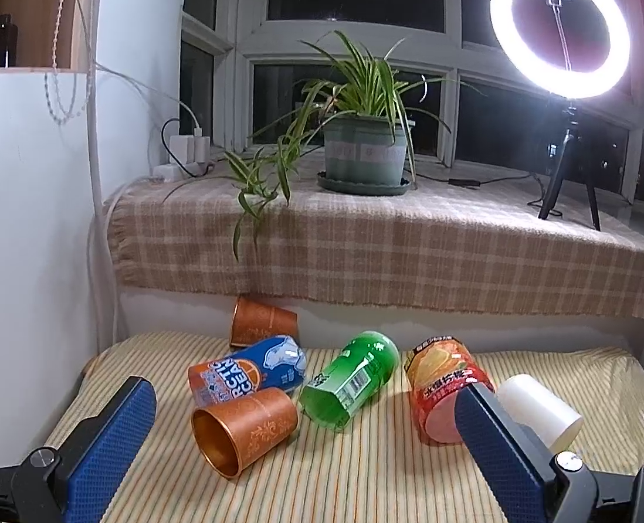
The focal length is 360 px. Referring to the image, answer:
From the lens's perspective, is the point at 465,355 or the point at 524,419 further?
the point at 465,355

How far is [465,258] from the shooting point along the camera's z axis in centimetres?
45.7

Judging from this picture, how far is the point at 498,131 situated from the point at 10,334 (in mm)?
1375

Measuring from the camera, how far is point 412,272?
0.47 metres

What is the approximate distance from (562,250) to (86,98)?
2.322 ft

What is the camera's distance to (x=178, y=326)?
1.697ft

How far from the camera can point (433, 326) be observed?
1.638 feet

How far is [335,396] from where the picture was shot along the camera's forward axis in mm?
329

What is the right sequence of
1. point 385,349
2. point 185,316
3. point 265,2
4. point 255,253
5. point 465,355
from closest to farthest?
1. point 465,355
2. point 385,349
3. point 255,253
4. point 185,316
5. point 265,2

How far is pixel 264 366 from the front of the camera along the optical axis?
1.199 feet

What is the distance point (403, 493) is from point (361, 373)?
13.4 centimetres

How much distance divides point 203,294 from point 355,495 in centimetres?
34.2

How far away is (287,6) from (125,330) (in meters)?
1.07

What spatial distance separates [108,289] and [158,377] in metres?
0.18

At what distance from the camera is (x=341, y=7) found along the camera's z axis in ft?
3.18

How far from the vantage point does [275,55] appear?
101.3cm

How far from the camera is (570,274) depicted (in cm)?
45.7

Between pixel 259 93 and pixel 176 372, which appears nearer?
pixel 176 372

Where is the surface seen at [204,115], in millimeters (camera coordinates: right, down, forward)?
(-356, -455, 1013)

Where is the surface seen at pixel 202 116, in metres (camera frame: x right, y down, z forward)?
(-0.358, -0.447, 1.000)

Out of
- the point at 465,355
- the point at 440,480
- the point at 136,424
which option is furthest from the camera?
the point at 465,355

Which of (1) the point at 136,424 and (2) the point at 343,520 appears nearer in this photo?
(1) the point at 136,424

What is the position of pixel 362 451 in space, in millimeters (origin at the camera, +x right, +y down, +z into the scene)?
(43, 190, 327)
